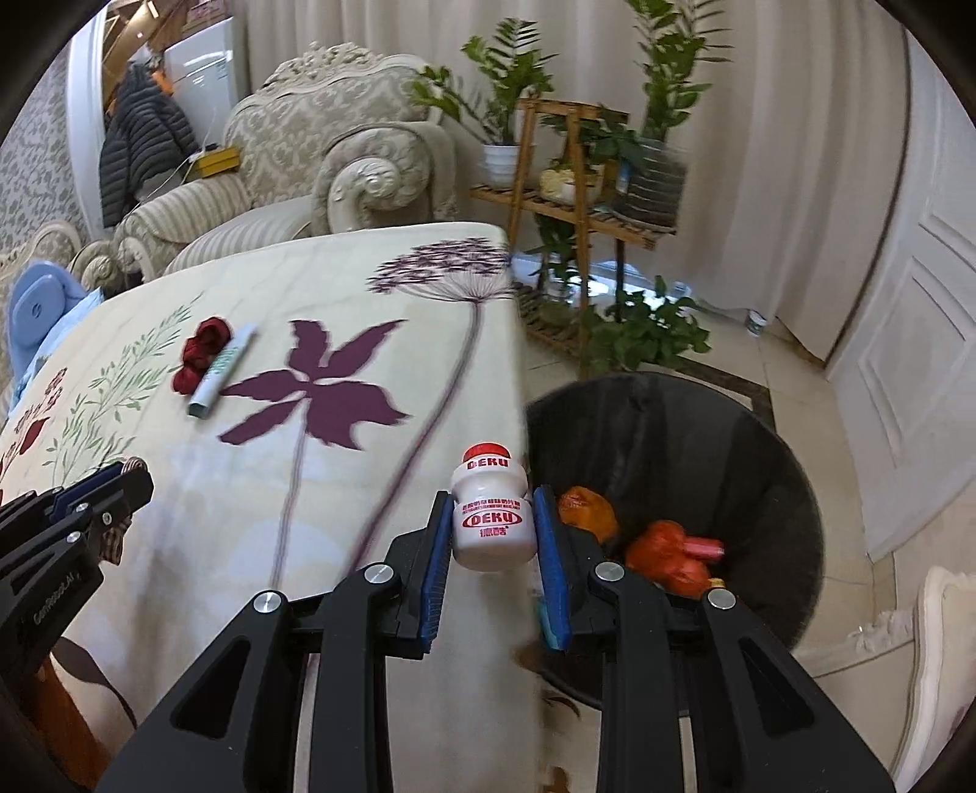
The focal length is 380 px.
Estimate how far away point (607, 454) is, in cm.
30.9
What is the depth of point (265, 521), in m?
0.139
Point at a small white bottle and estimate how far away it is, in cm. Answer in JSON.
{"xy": [493, 519], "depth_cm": 10.3}
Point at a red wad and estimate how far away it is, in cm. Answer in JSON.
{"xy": [202, 354], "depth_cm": 20.3}
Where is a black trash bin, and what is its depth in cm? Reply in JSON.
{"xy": [763, 452], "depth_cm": 26.1}
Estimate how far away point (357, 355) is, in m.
0.213
